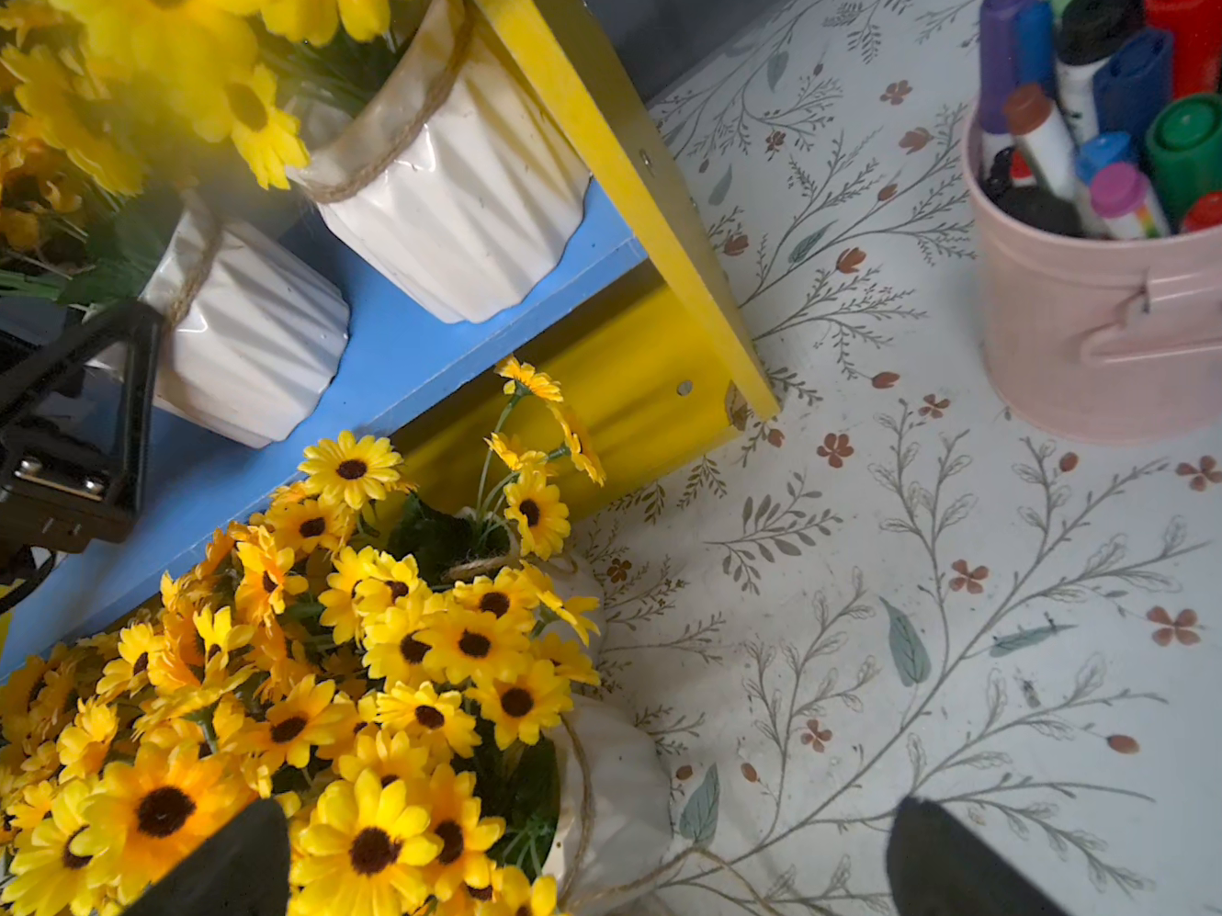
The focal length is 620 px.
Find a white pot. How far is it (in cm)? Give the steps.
Pixel: (254, 340)
Endpoints: (194, 421), (278, 244)
Apparent span = √((278 − 194)² + (421 − 244)²) = 196 px
Real span ≈ 8.7 cm
Depth = focal length × real span / apparent span = 620 × 8.7 / 196 = 27.5 cm
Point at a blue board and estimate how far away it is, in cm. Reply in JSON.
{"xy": [414, 355], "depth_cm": 27.4}
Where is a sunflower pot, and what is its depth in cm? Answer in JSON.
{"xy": [445, 183], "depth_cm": 20.4}
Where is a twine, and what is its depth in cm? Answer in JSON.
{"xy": [371, 171], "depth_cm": 19.7}
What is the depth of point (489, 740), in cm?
23.1
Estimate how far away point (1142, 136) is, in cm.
15.6
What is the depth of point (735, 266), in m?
0.382
